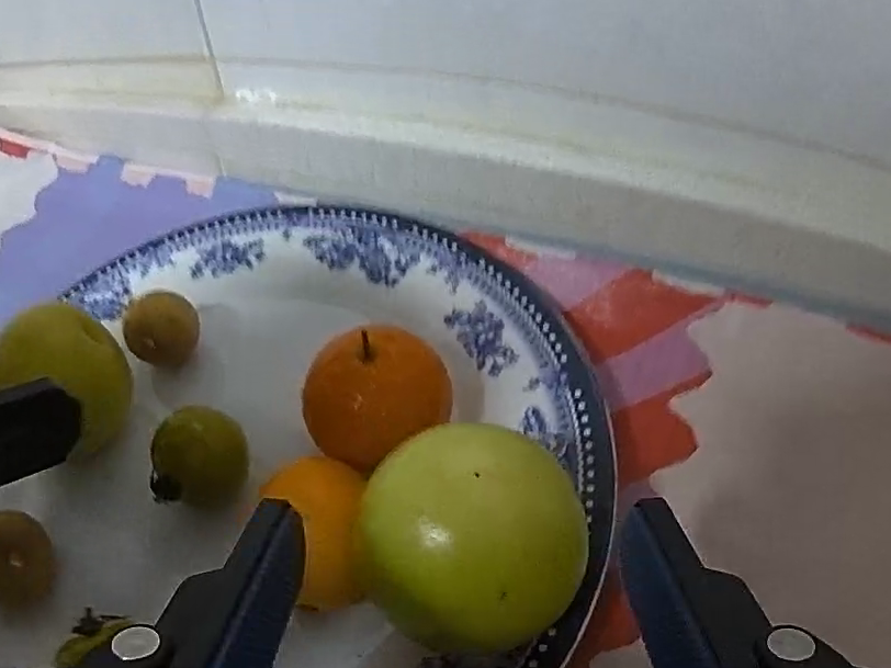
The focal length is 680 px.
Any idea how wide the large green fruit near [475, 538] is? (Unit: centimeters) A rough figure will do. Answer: 5 centimeters.
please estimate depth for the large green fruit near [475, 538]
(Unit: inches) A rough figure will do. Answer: 5 inches.
